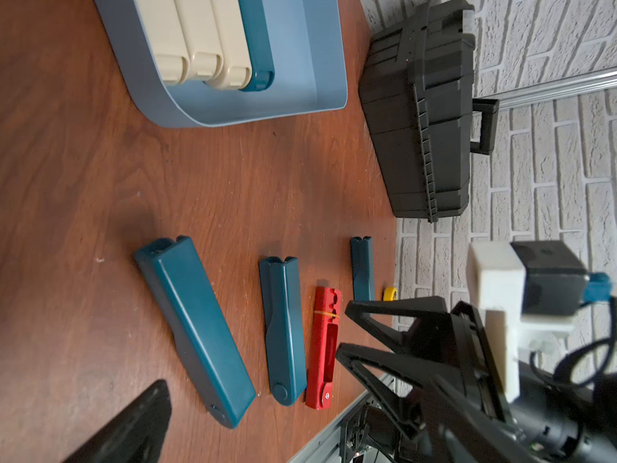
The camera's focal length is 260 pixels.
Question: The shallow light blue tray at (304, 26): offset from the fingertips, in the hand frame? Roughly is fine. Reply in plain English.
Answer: Estimate: 0 centimetres right, 16 centimetres up and 33 centimetres forward.

